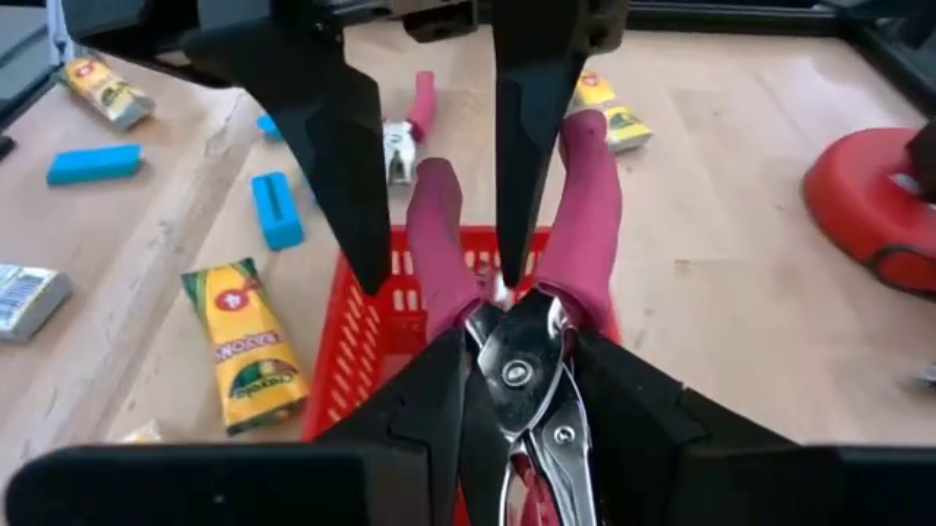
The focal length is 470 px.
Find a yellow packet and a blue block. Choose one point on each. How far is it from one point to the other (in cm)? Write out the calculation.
Yellow packet: pixel (261, 385), depth ≈ 20.3 cm
Blue block: pixel (278, 214), depth ≈ 28.4 cm
Gap across the image ≈ 8.6 cm
Depth gap = 28.4 - 20.3 = 8.1 cm
Total distance = √(gap across the image² + depth gap²) = √(8.6² + 8.1²) = 11.8 cm
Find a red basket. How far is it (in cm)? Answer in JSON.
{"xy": [375, 326], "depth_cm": 22.7}
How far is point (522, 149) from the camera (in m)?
0.110
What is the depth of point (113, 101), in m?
0.339
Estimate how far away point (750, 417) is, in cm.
22.1
